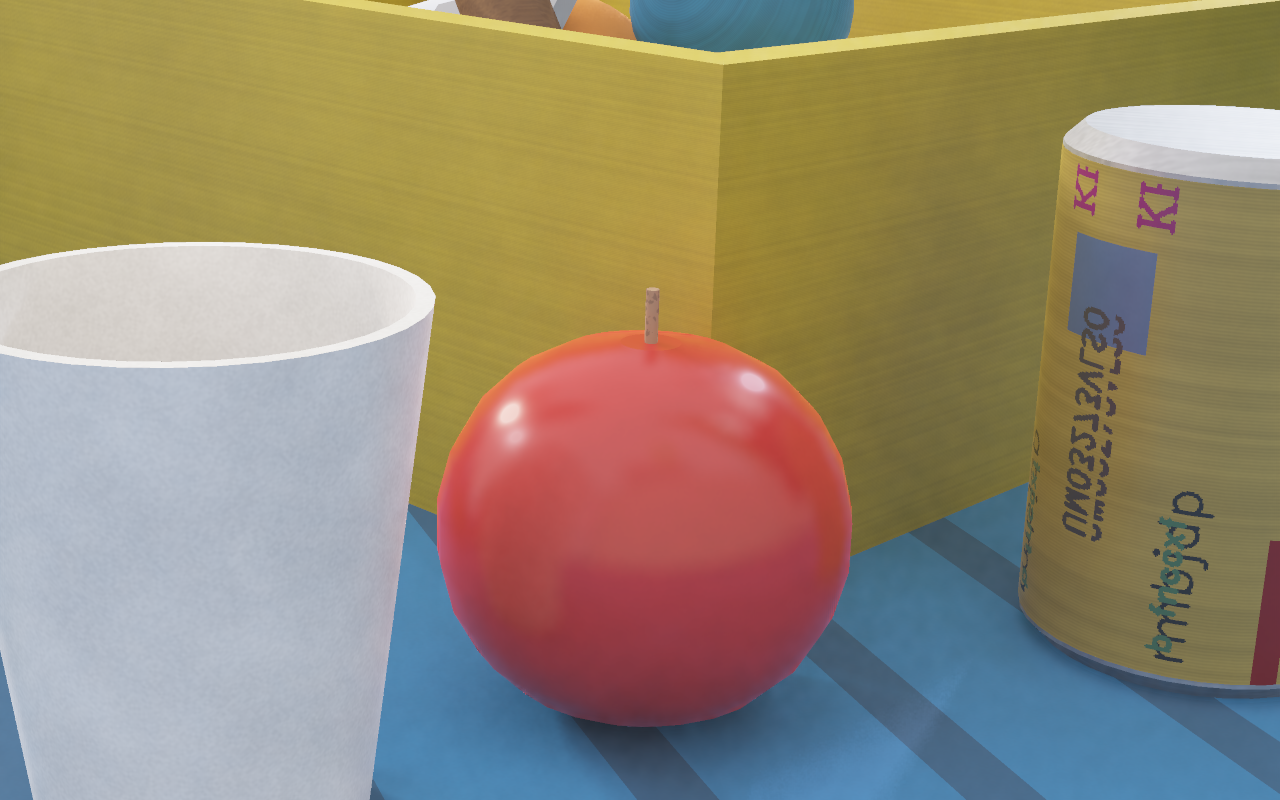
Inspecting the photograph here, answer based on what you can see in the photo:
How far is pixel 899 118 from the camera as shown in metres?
0.430

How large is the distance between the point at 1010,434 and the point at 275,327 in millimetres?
227

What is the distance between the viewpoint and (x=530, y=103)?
0.422 metres

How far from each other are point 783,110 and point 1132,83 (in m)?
0.145

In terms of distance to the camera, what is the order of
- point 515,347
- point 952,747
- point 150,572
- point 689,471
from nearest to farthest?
point 150,572 < point 689,471 < point 952,747 < point 515,347

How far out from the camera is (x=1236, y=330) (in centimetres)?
36.4

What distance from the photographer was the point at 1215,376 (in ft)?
1.205

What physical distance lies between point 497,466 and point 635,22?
0.255 metres

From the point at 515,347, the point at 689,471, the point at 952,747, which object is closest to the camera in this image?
the point at 689,471

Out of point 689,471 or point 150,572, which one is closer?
point 150,572

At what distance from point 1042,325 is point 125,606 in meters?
0.285

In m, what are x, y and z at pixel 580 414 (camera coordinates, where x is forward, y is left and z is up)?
(0.339, 0.010, -0.003)

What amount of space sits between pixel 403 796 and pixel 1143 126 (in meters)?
0.196

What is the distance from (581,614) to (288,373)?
0.274 feet

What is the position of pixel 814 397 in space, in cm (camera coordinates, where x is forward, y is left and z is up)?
(43.1, -3.9, 0.1)

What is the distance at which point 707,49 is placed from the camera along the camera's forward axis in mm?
548

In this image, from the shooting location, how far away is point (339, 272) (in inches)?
13.08

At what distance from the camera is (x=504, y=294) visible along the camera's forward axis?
440mm

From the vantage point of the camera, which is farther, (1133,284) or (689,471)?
(1133,284)

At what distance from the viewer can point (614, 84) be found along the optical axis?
0.404 m

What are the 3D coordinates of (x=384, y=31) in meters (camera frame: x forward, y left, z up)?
(0.451, 0.060, 0.086)

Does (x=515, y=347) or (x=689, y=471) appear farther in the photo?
(x=515, y=347)

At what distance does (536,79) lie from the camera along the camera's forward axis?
0.419 meters
